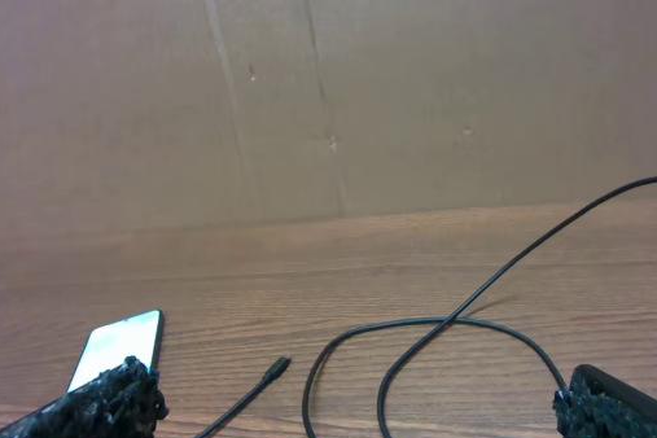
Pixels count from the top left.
How much approach distance remains between the fingertips and the phone? Answer in centimeters.
~27.3 centimeters
How far do I shift left or right to line up with the phone? Answer in centimeters.
24.7 centimeters to the left
